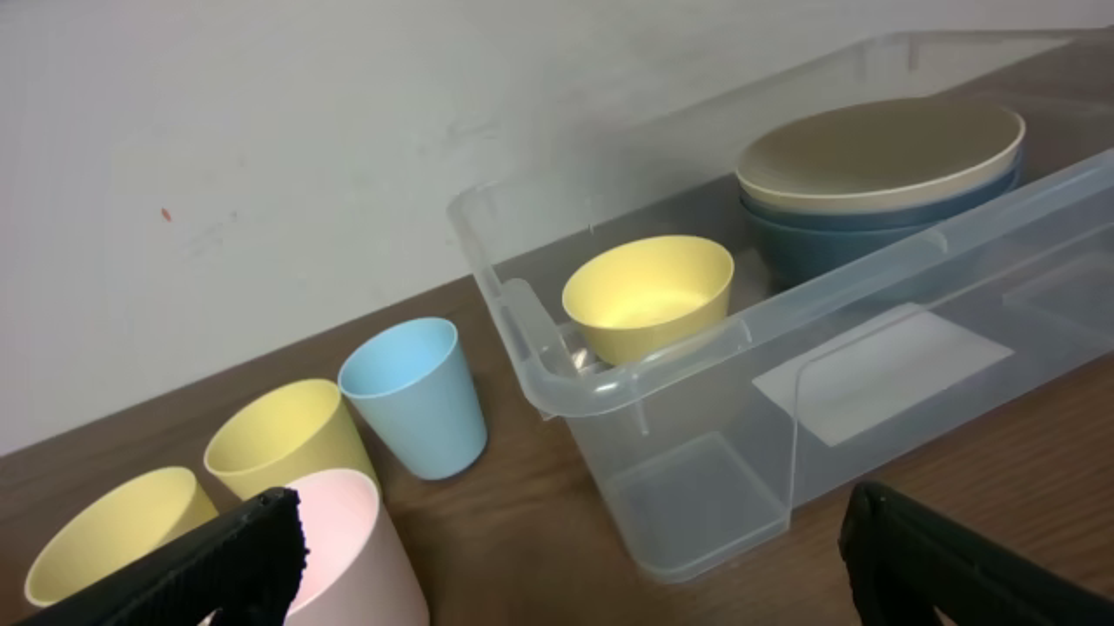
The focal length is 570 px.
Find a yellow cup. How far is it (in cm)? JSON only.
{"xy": [288, 426], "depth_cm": 34.8}
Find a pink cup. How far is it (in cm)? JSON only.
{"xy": [357, 590], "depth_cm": 21.7}
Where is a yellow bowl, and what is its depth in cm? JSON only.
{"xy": [644, 296], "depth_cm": 44.4}
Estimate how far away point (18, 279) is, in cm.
51.4
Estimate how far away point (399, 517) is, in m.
0.347
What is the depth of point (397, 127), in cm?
54.1
